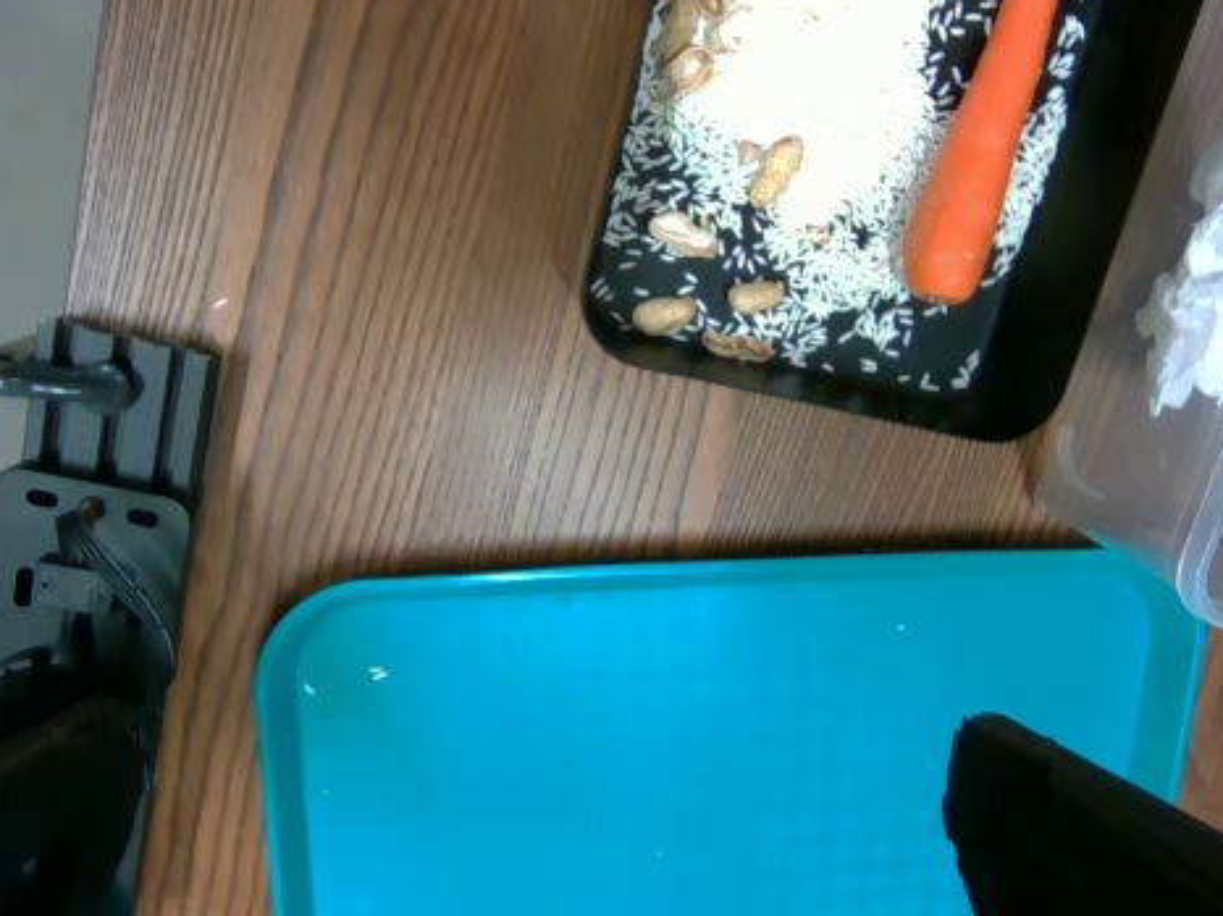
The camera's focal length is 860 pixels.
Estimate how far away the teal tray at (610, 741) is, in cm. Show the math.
Actual size ~ 41.5 cm
Edge pixels: (262, 753), (1186, 726)
Apparent size = sqrt((1186 - 262)**2 + (753 - 726)**2) = 924 px
Depth = focal length * actual size / apparent size = 860 * 41.5 / 924 = 38.6 cm
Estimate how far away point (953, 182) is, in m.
0.310
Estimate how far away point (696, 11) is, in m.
0.303
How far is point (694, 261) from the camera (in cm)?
33.0
